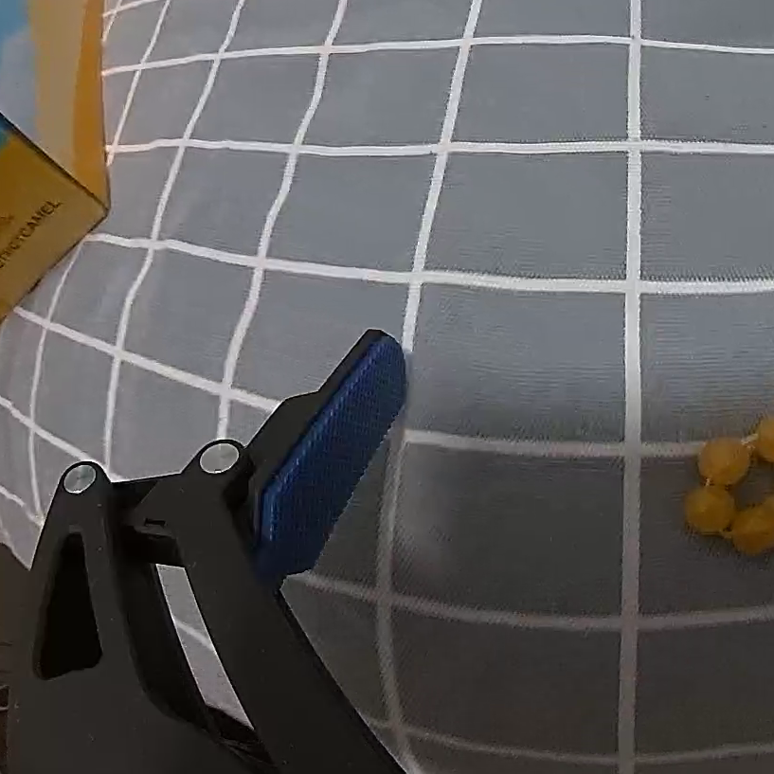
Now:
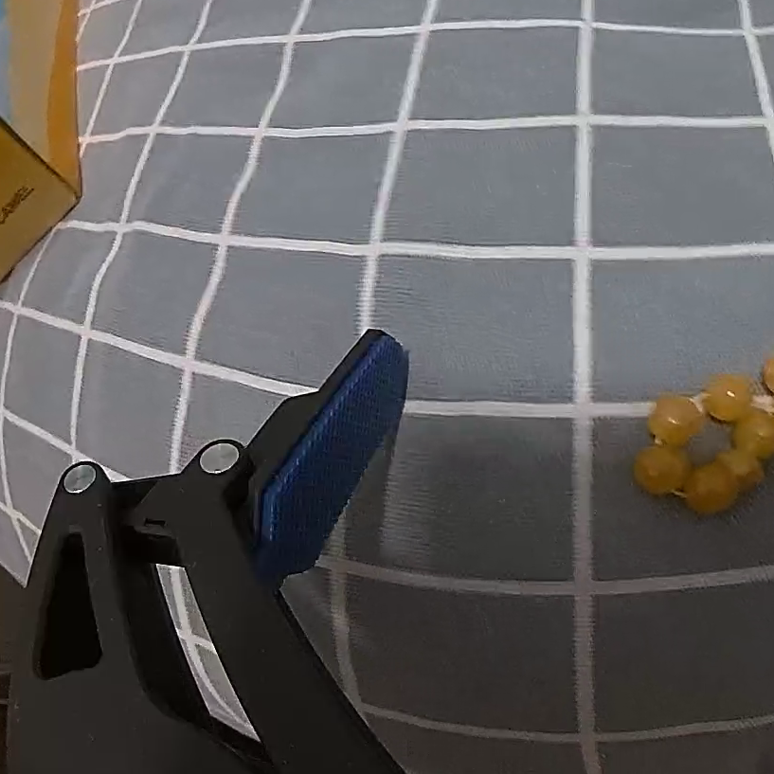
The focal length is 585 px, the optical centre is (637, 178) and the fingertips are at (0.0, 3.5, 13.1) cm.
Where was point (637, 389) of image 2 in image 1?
[686, 429]
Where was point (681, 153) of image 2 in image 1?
[733, 181]
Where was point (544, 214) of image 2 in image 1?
[592, 245]
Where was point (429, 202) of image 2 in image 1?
[472, 228]
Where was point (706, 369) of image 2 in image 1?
[755, 408]
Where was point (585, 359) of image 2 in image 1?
[634, 397]
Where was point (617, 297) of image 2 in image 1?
[667, 332]
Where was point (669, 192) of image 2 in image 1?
[720, 223]
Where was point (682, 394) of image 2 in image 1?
[732, 436]
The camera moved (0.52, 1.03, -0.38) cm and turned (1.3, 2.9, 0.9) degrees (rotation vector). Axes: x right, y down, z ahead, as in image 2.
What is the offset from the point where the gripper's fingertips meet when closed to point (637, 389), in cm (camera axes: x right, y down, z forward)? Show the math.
Match in image 1: (686, 429)
Lens distortion: too large to triangulate
Depth ≈ 11.4 cm
Right of the camera ≈ 0.0 cm
Down from the camera ≈ 4.3 cm
Offset = (right, down, depth) - fingertips = (0.0, 4.3, 11.4) - (0.0, 3.5, 13.1) = (0.0, 0.8, -1.7) cm
Would closing now pinch that exact spot? yes
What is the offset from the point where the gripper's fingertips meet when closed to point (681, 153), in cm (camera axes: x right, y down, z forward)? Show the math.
Match in image 1: (733, 181)
Lens distortion: small
With the camera's turn undone = (733, 181) rotated by (-1.3, -2.9, -0.9) degrees = (703, 193)
Parallax in y = 193 - 153 = 40 px
Pixels from centre = 193 - 178 = 15 px
Depth = (focal length × move down - pixels from centre × move ahead) / parallax = (585 × 1.03 - 15 × (-0.38)) / 40 = (602.55 - (-5.7)) / 40 = 608.25 / 40 = 15.2 cm
Right of the camera = (x - centre x) × depth / focal length = (681 - 637) × 15.2 / 585 = 1.1 cm
Down from the camera = (y - centre y) × depth / focal length = (153 - 178) × 15.2 / 585 = -0.6 cm
Offset = (right, down, depth) - fingertips = (1.1, -0.6, 15.2) - (0.0, 3.5, 13.1) = (1.1, -4.1, 2.1) cm
Would closing now pinch that exact spot? no
